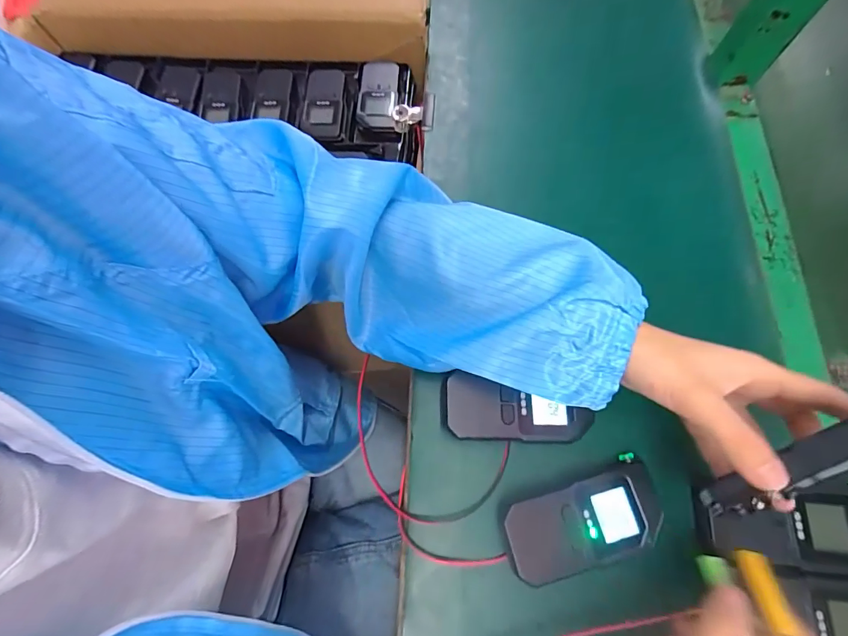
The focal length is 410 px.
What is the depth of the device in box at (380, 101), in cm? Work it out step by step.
Edge pixels: (377, 62), (377, 131)
Real size ≈ 9.8 cm
Size in pixels = 131 - 62 = 69 px
Distance = focal length * real size / size in pixels = 410 * 9.8 / 69 = 58.2 cm
